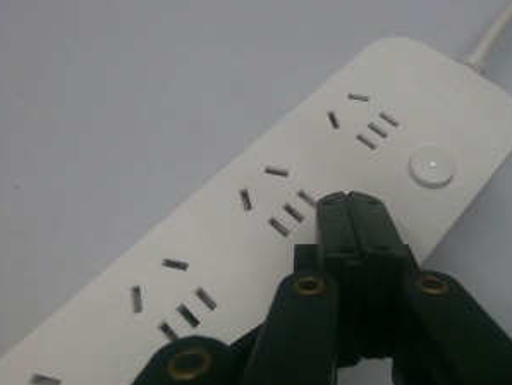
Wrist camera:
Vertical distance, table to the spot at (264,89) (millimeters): 0
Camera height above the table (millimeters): 137
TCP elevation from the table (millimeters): 33
